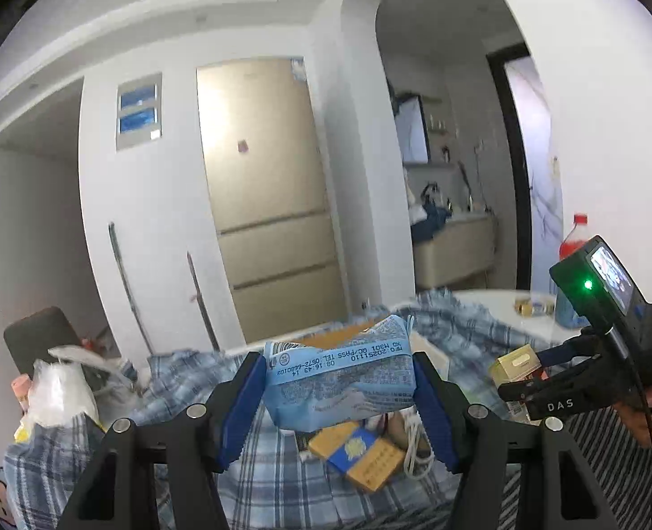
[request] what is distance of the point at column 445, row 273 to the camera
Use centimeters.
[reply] Approximately 165.8 centimeters.
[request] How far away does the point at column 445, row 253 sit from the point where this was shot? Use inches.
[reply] 63.7 inches or so.
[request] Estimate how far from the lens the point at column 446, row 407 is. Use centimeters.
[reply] Estimated at 7.1 centimeters.
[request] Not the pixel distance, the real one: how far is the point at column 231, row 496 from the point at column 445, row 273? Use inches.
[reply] The distance is about 67.3 inches.
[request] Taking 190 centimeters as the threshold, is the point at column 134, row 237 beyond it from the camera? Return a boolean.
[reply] False
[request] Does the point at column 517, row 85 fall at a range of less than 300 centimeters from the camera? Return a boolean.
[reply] True
